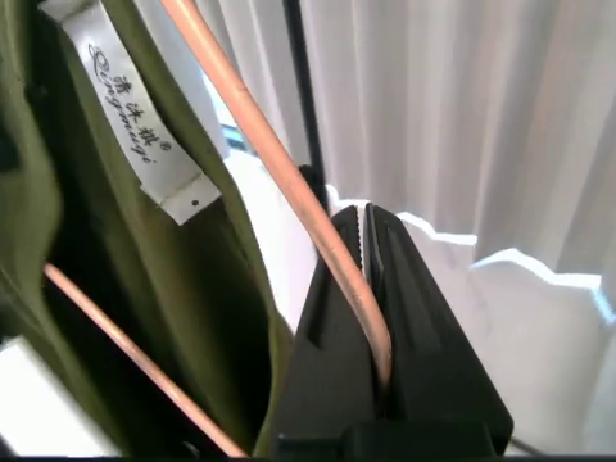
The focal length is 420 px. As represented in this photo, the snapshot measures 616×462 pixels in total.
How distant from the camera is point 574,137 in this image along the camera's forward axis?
3.239ft

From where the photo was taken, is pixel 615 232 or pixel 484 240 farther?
pixel 484 240

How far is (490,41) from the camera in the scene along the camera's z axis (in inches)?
37.99

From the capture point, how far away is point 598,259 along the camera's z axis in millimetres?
1178

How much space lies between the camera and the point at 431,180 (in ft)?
4.50

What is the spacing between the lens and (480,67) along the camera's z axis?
3.356 ft

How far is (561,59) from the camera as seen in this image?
2.954 feet

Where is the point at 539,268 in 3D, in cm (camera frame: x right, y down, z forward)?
(76.2, 12.4, 131.6)

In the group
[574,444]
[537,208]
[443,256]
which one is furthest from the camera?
[443,256]

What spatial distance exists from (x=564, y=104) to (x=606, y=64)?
0.410ft

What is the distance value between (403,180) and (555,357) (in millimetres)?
735

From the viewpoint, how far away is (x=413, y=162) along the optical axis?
4.561ft

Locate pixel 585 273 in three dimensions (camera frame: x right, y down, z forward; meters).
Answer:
(0.866, 0.134, 1.235)

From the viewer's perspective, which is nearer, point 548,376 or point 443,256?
point 548,376

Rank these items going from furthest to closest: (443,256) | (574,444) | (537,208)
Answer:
(443,256), (537,208), (574,444)

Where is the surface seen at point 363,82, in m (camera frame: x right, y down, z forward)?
(0.174, -0.456, 1.264)

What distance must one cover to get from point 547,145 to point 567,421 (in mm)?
714

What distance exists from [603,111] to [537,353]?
0.67 meters

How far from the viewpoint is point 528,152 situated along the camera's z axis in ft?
3.58

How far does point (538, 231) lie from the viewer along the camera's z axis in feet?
4.09

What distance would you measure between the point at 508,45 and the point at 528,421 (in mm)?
936

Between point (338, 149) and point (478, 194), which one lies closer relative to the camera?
point (478, 194)

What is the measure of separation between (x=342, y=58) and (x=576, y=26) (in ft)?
2.10
